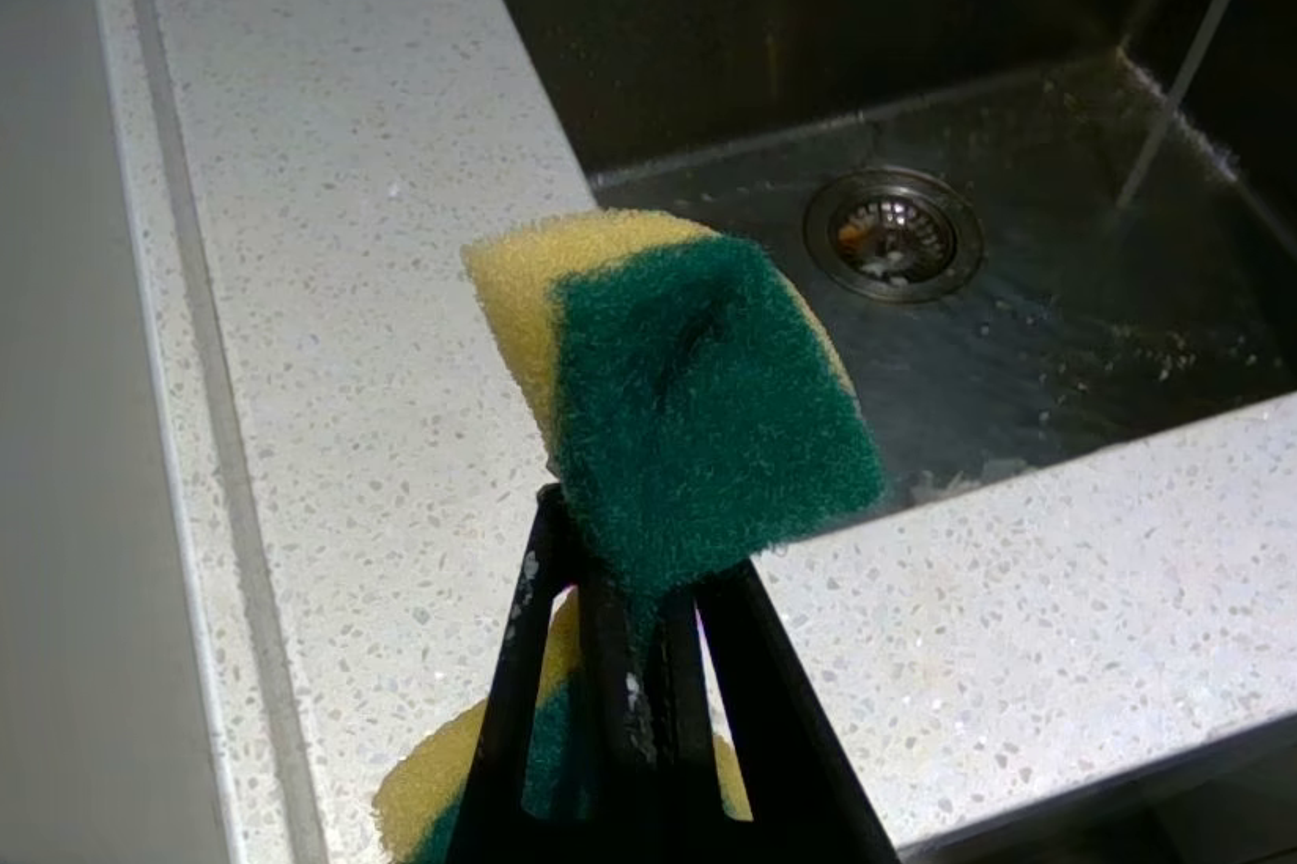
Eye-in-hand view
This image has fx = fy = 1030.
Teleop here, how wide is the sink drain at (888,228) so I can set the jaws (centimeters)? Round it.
12
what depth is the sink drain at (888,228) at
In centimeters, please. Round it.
70
